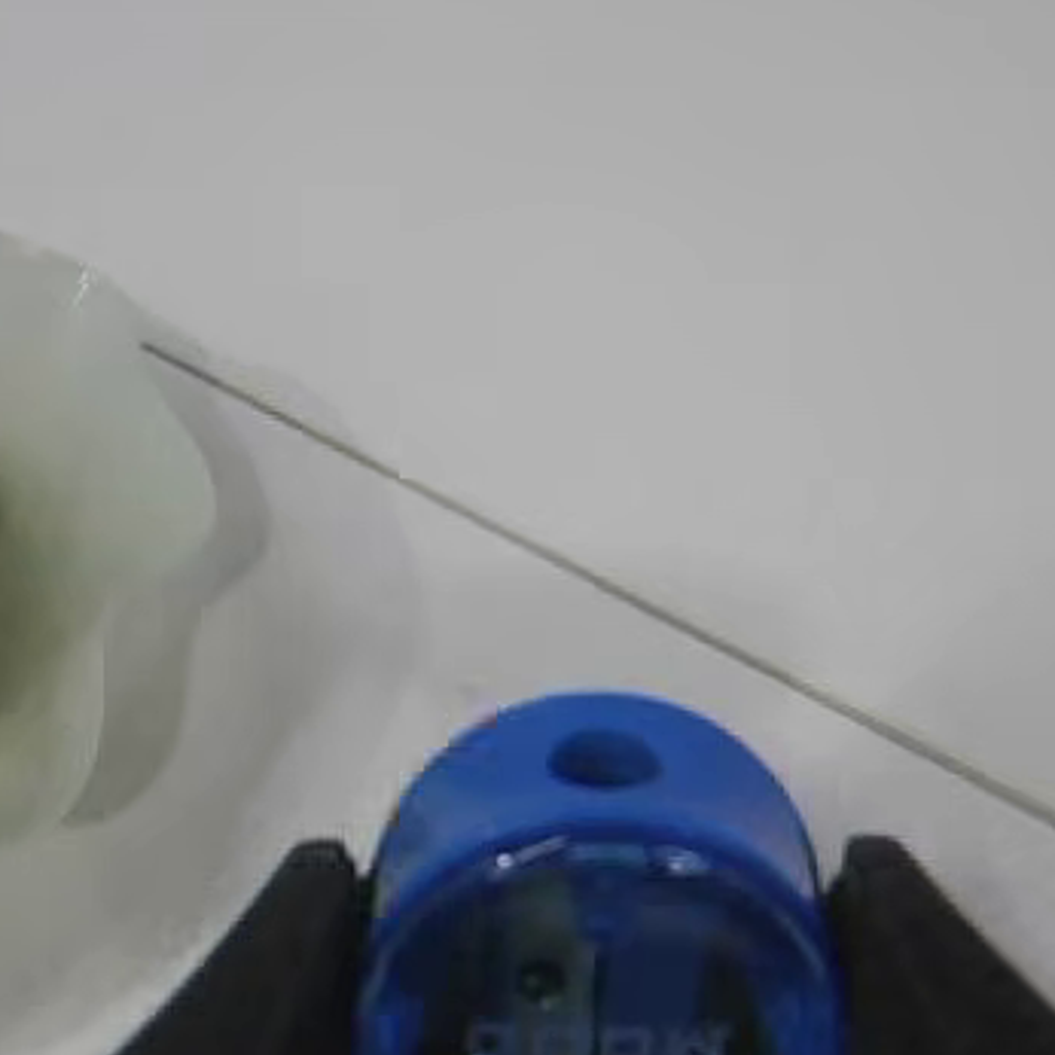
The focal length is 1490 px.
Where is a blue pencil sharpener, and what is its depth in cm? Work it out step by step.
Location: (599, 1004)
Opposite edges: (367, 957), (834, 975)
Apparent size = √((834 − 367)² + (975 − 957)²) = 467 px
True size ≈ 3.2 cm
Depth = focal length × true size ÷ apparent size = 1490 × 3.2 ÷ 467 = 10.2 cm
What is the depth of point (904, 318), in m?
0.45
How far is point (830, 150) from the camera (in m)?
0.50
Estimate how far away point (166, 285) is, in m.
0.45
